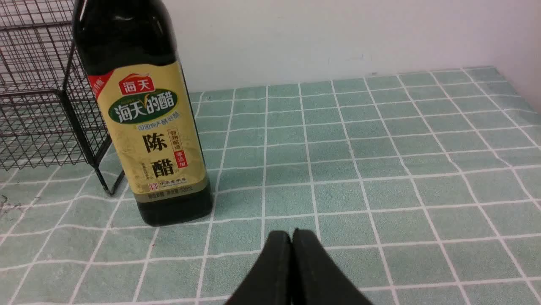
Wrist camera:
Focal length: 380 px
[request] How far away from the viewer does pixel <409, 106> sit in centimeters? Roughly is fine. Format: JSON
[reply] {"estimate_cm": 49}
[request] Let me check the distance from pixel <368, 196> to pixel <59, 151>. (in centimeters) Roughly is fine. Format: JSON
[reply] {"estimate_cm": 38}
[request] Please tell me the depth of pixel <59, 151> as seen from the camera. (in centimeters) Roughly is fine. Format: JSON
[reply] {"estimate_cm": 48}
